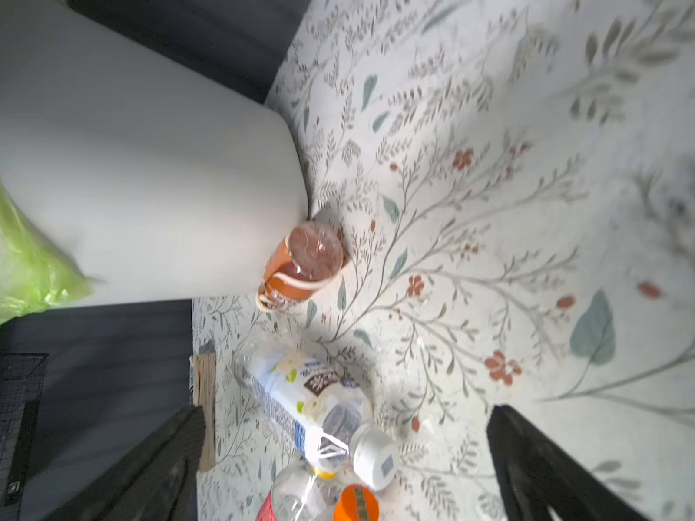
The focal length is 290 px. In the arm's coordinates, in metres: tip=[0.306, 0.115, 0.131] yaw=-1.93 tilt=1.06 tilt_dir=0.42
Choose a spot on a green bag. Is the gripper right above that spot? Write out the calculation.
Green bag: pixel (10, 275)
Where the gripper would land: (507, 375)
Gap right in the image ≈ -0.223 m
Gap up in the image ≈ 0.059 m
Image right, in the arm's axes = (cos(yaw), sin(yaw)) = (cos(-1.93), sin(-1.93)) = (-0.352, -0.936)
Image up, in the arm's axes = (-sin(yaw), cos(yaw)) = (0.936, -0.352)
Move = gap right × image right + gap up × image up = -0.223 × (-0.352, -0.936) + 0.059 × (0.936, -0.352) = (0.134, 0.188) m
Target = tip + move = (0.306, 0.115) + (0.134, 0.188) = (0.440, 0.303) m
Length of the move = √(0.134² + 0.188²) = 0.231 m
Lined up (within 0.02 m)? 0.231 ≥ 0.02, so no
